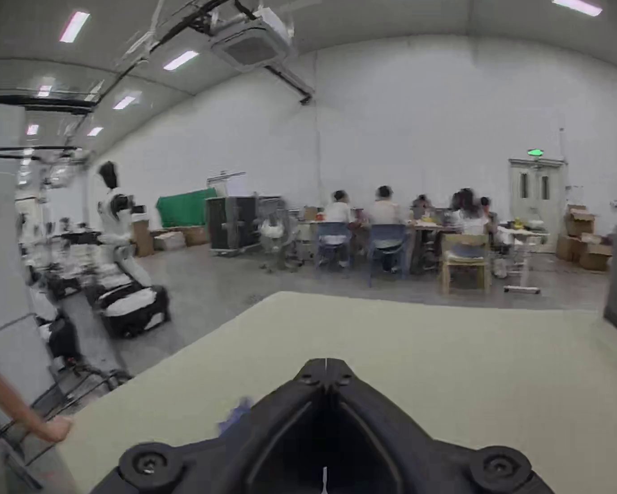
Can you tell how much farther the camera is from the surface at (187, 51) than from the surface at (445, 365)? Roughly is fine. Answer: That's about 4.3 meters.
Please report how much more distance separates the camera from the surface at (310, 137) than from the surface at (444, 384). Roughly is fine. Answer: My estimate is 5.7 meters.
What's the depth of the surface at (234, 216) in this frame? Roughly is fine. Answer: The camera is 5.3 meters from the surface at (234, 216).
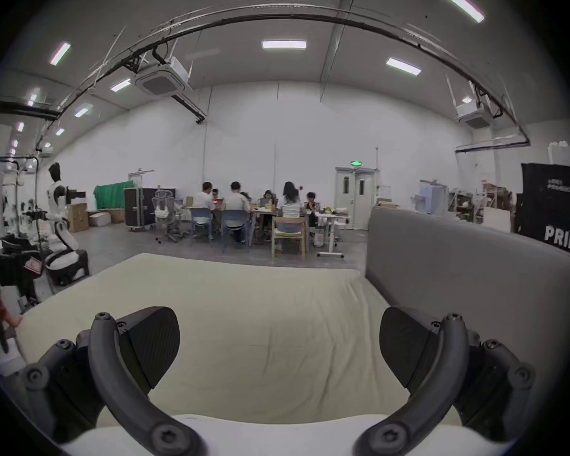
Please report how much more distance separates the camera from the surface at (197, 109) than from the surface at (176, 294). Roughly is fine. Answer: My estimate is 4.0 meters.
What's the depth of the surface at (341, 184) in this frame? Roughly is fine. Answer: The camera is 6.0 meters from the surface at (341, 184).
